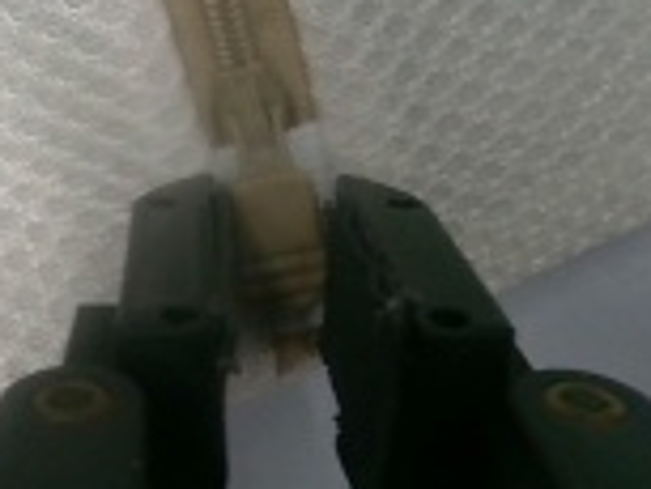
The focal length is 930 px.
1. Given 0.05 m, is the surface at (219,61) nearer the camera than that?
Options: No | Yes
No
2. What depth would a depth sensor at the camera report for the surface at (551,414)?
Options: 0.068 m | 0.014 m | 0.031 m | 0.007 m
0.068 m
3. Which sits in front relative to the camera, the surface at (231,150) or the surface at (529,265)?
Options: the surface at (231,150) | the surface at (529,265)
the surface at (231,150)
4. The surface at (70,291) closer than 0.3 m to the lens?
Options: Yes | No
Yes
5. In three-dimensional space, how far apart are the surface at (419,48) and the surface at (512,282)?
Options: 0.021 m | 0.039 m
0.039 m
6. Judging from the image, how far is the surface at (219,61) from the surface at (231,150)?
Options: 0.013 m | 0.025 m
0.013 m
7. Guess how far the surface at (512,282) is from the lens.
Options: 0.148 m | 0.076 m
0.148 m
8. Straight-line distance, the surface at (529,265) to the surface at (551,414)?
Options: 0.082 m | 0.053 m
0.082 m
